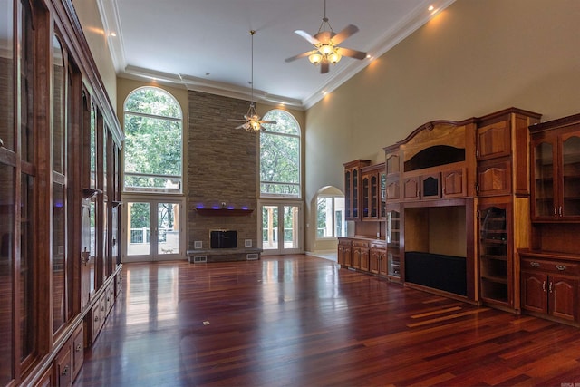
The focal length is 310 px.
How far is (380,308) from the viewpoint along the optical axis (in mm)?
4633

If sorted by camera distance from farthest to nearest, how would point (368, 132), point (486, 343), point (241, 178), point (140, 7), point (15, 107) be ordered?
point (241, 178) > point (368, 132) > point (140, 7) > point (486, 343) > point (15, 107)

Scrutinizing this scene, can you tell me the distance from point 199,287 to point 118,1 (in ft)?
20.3

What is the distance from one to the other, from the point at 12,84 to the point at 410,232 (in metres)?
6.32

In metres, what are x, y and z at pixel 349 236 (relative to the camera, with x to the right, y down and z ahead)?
(1.77, 1.27, 9.17)

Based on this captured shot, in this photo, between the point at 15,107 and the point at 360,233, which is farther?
the point at 360,233

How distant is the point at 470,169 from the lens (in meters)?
4.95

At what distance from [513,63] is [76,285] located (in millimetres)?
6682

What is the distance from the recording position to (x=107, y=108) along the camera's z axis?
4.38 meters

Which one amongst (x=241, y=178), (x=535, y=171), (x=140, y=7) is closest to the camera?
(x=535, y=171)

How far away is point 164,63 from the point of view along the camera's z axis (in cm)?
930

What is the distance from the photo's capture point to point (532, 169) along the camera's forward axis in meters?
4.46

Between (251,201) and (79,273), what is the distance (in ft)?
27.5

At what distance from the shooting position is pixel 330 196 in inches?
477

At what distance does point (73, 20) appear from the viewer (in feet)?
8.29

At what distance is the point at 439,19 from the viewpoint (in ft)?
20.9

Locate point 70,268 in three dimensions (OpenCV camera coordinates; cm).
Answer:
(-192, 66, 269)

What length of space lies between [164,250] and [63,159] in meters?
8.14

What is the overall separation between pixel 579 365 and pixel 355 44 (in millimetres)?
7547

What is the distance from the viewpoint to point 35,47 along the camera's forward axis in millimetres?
1967

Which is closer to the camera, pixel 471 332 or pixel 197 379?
pixel 197 379

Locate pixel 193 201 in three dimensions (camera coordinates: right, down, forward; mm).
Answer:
(-3235, 273, 10336)

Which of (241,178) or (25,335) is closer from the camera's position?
(25,335)
